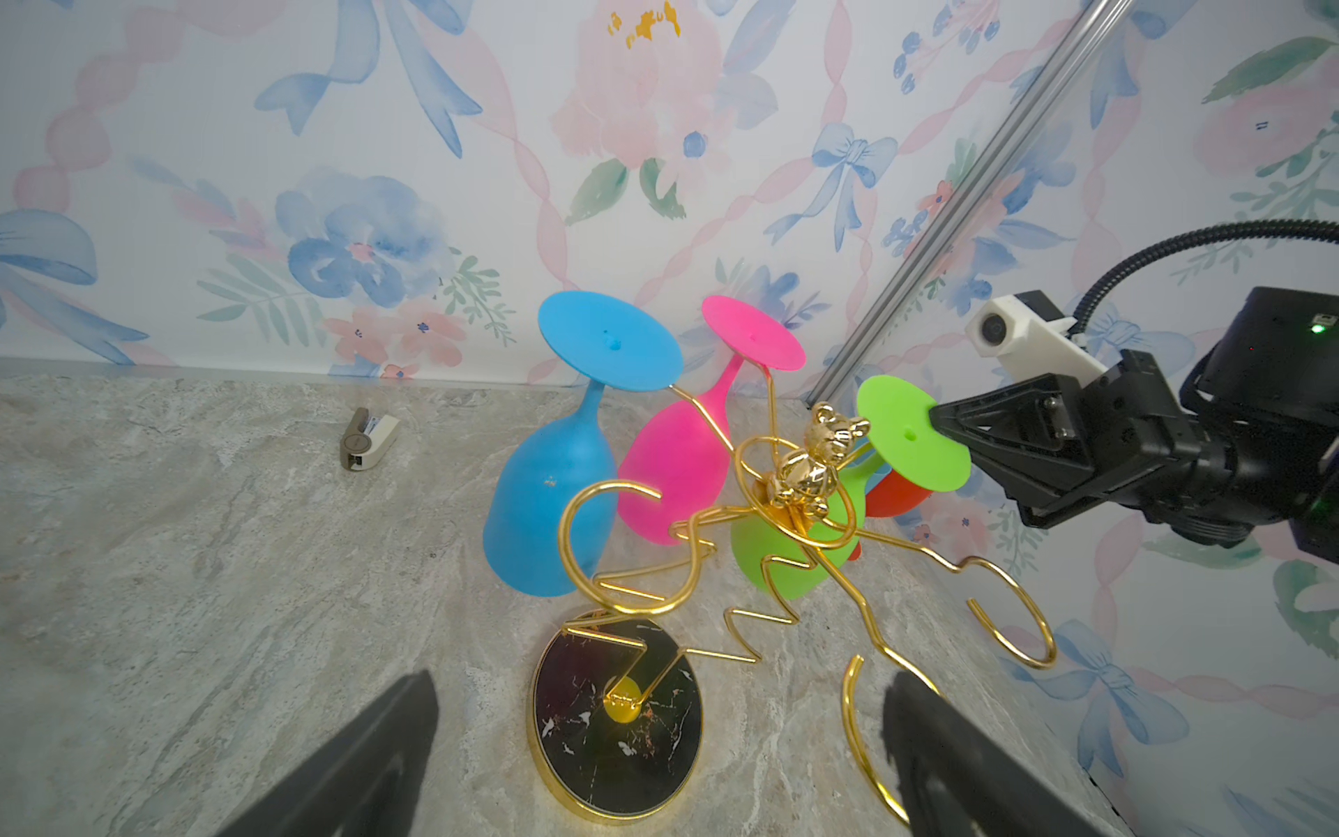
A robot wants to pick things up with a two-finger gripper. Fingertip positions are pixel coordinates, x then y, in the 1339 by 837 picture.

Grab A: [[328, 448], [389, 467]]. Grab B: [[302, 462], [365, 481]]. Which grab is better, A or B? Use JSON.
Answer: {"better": "A", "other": "slips"}

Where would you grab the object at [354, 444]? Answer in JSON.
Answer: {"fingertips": [[335, 437], [398, 453]]}

